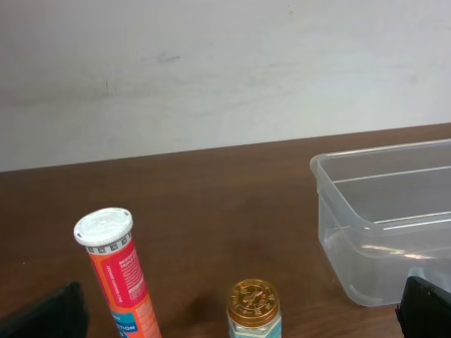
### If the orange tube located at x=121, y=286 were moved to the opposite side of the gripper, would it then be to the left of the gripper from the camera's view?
no

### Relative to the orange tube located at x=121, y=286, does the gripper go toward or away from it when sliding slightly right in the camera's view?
away from

